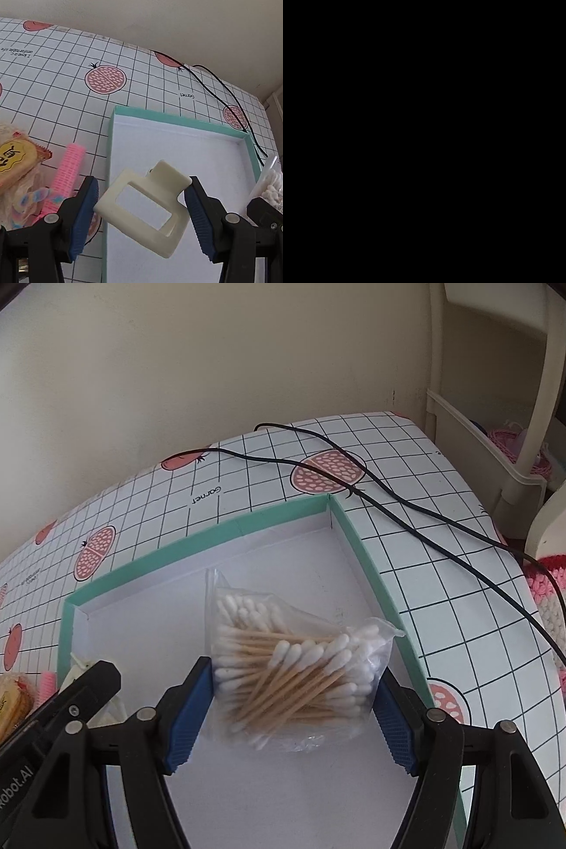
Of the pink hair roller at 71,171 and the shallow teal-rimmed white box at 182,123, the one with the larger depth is the shallow teal-rimmed white box.
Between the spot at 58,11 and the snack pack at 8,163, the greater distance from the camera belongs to the spot at 58,11.
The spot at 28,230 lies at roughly 7 cm from the camera.
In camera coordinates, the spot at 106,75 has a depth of 30 cm.
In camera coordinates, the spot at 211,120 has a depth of 33 cm.
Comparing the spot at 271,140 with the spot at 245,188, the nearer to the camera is the spot at 245,188.
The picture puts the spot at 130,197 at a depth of 22 cm.
